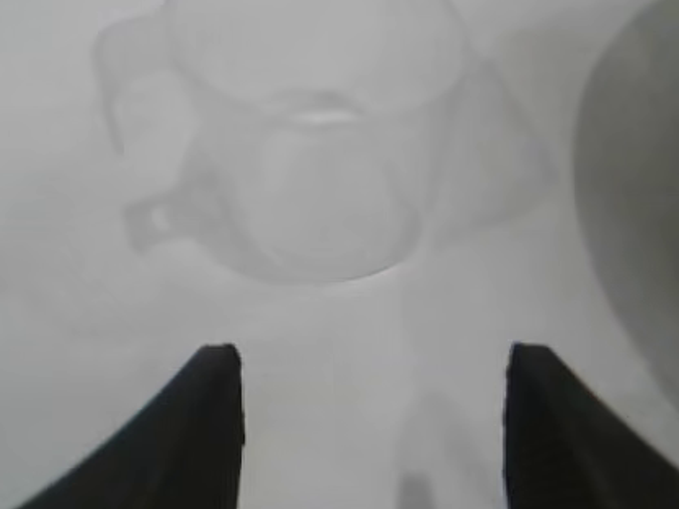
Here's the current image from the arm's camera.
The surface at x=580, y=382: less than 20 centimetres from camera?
yes
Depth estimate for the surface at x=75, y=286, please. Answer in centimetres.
23.6
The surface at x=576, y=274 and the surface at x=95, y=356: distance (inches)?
5.2
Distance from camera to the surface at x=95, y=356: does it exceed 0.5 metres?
no
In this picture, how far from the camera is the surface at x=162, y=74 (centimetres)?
27.7
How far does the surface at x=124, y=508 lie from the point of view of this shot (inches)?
3.2
